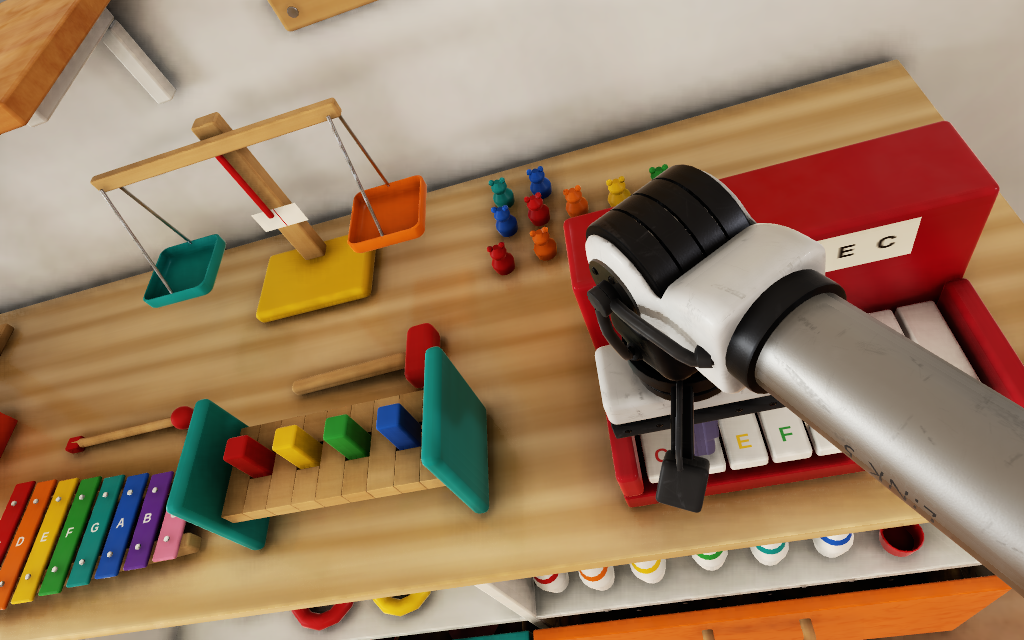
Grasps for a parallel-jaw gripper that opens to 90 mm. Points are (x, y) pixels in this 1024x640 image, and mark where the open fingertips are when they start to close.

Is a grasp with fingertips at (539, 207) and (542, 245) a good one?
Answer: No

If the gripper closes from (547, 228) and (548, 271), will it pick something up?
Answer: Yes

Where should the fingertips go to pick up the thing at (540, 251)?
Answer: [[534, 264], [558, 234]]

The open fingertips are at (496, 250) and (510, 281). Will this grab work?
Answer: Yes

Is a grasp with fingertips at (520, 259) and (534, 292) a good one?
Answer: No

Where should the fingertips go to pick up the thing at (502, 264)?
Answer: [[482, 279], [526, 251]]

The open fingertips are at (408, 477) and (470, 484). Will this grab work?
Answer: No

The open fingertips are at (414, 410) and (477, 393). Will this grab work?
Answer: Yes

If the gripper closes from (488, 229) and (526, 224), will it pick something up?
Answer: Yes

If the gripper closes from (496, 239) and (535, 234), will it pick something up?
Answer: No

